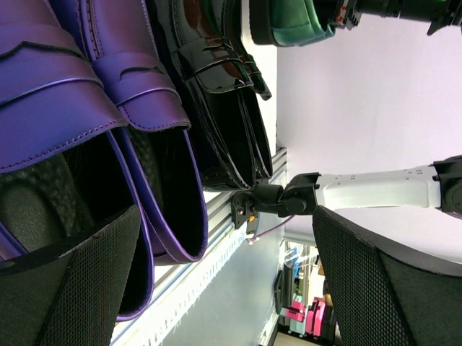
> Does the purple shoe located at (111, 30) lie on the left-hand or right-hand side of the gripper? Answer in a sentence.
Compared with the jaws, the purple shoe located at (111, 30) is off to the left.
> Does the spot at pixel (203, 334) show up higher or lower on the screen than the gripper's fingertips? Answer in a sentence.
In the picture, the spot at pixel (203, 334) appears lower than the gripper's fingertips.
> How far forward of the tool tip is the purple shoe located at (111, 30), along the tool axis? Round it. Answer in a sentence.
In the pointing direction, the distance still to close between the jaws and the purple shoe located at (111, 30) is 11 centimeters.
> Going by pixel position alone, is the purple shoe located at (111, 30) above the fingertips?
Yes.
